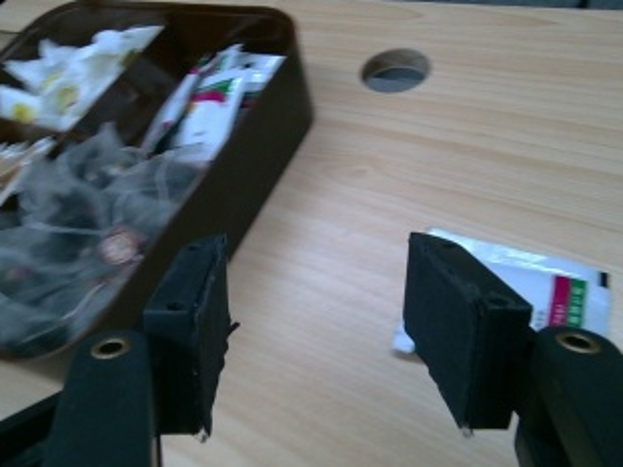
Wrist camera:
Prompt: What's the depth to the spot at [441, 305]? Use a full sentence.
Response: Seen from the camera, the spot at [441, 305] lies at a depth of 8.4 cm.

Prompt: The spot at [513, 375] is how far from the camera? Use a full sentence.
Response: The spot at [513, 375] lies at roughly 7.3 cm from the camera.

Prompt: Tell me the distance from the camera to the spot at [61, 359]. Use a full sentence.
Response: Relative to the camera, the spot at [61, 359] sits at a depth of 17.3 cm.

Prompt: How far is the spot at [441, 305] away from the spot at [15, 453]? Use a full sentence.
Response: A straight line from the spot at [441, 305] to the spot at [15, 453] would be 7.3 cm long.

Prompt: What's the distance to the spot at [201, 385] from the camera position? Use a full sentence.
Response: The distance between the lens and the spot at [201, 385] is 7.1 cm.

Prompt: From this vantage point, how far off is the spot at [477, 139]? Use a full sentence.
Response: The distance from the camera to the spot at [477, 139] is 27.2 cm.

